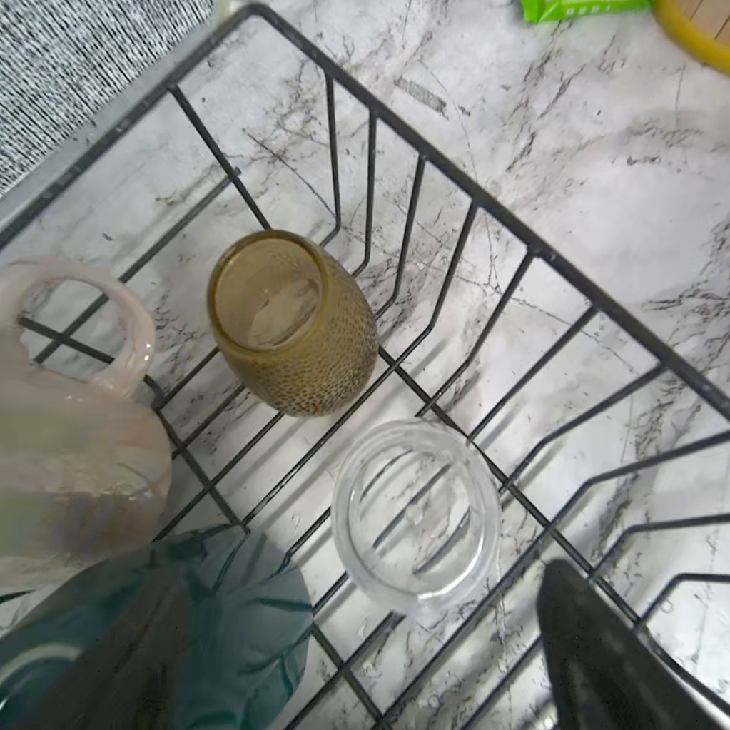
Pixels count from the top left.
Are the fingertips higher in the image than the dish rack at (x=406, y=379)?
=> No.
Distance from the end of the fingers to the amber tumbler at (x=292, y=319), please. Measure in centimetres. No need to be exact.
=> roughly 10 centimetres
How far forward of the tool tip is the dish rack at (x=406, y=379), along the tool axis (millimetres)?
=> 139 millimetres along the approach axis.
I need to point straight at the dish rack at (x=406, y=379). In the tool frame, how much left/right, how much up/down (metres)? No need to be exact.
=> It's 0.03 metres to the right and 0.05 metres down in the gripper's frame.
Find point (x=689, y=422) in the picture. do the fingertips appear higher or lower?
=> In the picture, the fingertips appear lower than point (x=689, y=422).
